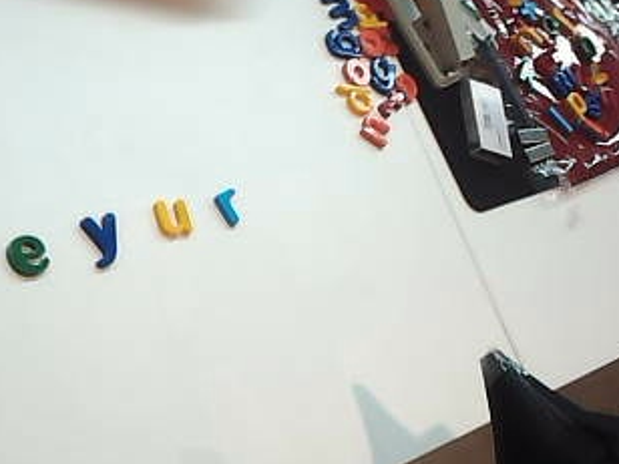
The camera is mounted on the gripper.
point (93,460) depth estimate - 48.6 cm
point (81,179) distance to camera - 55.9 cm
lens-to-point (561,306) distance - 79.4 cm
